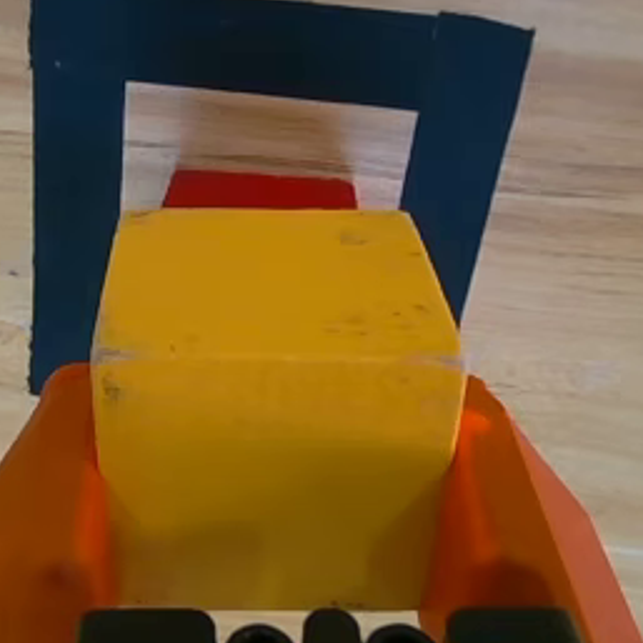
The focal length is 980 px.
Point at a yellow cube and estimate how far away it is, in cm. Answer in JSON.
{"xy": [278, 371], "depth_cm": 11.3}
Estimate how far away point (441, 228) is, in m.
0.221
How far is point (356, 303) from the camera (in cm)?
12.2
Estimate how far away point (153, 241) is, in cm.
13.5
